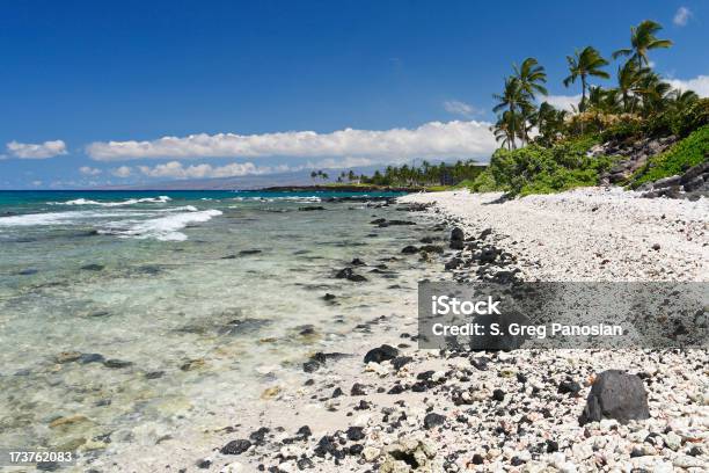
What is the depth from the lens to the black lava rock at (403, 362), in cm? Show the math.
Opposite edges: (393, 368), (412, 357)
Physical span across the line of sight: about 36.8 cm
Span in pixels = sqrt((412 - 393)^2 + (368 - 357)^2) = 22 px
Focal length: about 480 px
Depth = focal length * physical span / span in pixels = 480 * 36.8 / 22 = 802.9 cm
